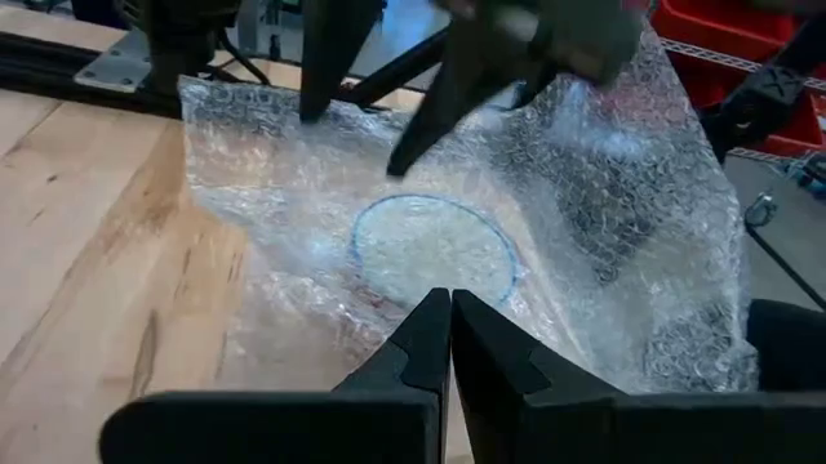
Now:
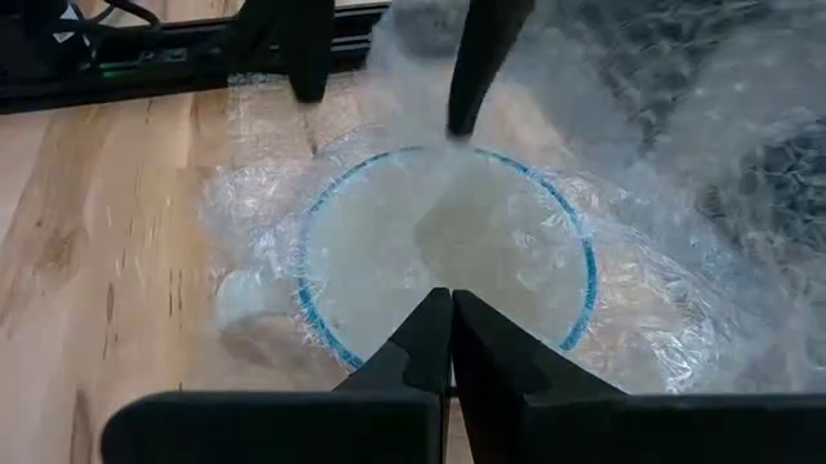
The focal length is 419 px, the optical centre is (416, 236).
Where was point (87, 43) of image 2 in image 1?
[214, 82]
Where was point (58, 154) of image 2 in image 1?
[168, 150]
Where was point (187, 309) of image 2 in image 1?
[241, 282]
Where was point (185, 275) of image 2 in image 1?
[244, 258]
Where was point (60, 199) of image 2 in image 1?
[163, 181]
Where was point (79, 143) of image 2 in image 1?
[184, 147]
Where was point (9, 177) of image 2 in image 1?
[130, 155]
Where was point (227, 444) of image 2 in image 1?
on the gripper
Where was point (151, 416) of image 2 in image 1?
on the gripper
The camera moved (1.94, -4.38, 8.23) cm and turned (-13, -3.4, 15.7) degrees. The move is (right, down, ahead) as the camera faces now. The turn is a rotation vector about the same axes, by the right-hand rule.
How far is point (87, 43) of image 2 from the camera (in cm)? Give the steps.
Match in image 1: (214, 82)
Lens distortion: small
With the camera's turn undone = (214, 82) rotated by (13, 3.4, -15.7) degrees = (176, 35)
Parallax in x = 176 − 87 = 89 px
Pixels from centre = 176 − 416 = -240 px
Depth = (focal length × move right − pixels from centre × move ahead) ÷ parallax = (419 × 1.94 − (-240) × 8.23) ÷ 89 = (812.86 − (-1975.2)) ÷ 89 = 2788.06 ÷ 89 = 31.3 cm
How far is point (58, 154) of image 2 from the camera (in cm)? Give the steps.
Match in image 1: (168, 150)
Lens distortion: small
With the camera's turn undone = (168, 150) rotated by (13, 3.4, -15.7) degrees = (161, 122)
Parallax in x = 161 − 58 = 103 px
Pixels from centre = 161 − 416 = -255 px
Depth = (focal length × move right − pixels from centre × move ahead) ÷ parallax = (419 × 1.94 − (-255) × 8.23) ÷ 103 = (812.86 − (-2098.65)) ÷ 103 = 2911.51 ÷ 103 = 28.3 cm
